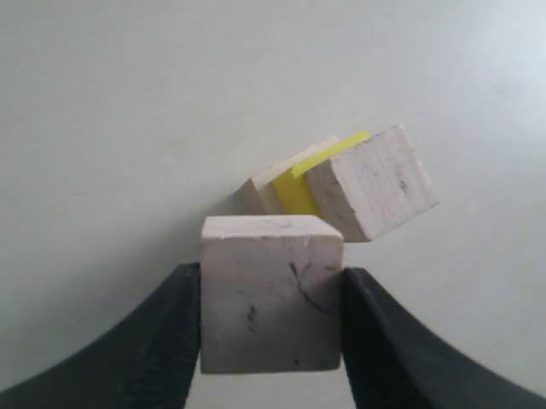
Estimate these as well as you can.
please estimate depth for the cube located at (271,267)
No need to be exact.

The camera is 4 inches from the cube located at (271,267).

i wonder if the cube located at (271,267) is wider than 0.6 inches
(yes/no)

yes

